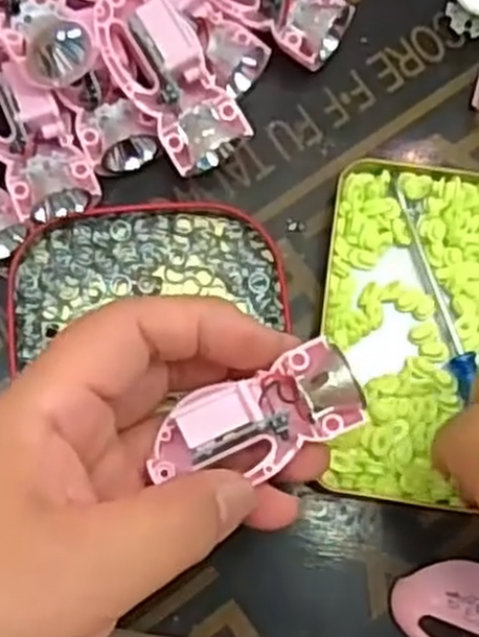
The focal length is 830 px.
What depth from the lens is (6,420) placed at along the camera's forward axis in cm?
21.2

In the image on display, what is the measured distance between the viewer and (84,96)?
32.0 centimetres

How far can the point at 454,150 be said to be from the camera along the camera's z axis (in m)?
0.338

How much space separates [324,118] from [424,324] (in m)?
0.092

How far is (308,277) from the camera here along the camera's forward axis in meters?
0.324

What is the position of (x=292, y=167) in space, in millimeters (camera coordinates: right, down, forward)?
(21, -59, 333)

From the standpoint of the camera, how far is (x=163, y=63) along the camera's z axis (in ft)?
0.979

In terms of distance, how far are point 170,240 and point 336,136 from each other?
3.11 inches

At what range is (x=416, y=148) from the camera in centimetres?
33.7

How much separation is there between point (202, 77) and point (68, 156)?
0.184 feet

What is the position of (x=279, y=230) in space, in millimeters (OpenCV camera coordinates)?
(16, -34, 326)

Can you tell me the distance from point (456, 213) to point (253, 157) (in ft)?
0.267

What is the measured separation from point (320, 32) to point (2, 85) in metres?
0.119

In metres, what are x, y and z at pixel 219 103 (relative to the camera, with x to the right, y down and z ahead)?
(-0.007, -0.077, 0.311)

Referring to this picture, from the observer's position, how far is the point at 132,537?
205 millimetres

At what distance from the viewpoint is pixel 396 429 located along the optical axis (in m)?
0.303

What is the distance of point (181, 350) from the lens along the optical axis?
238 mm

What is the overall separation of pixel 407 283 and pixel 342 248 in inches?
1.13

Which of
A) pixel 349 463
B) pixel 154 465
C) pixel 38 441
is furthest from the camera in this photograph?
pixel 349 463

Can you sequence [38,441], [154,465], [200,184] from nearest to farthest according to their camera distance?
[38,441] < [154,465] < [200,184]

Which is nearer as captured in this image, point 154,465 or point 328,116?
point 154,465

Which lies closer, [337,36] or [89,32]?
[89,32]

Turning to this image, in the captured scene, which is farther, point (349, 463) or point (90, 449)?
point (349, 463)
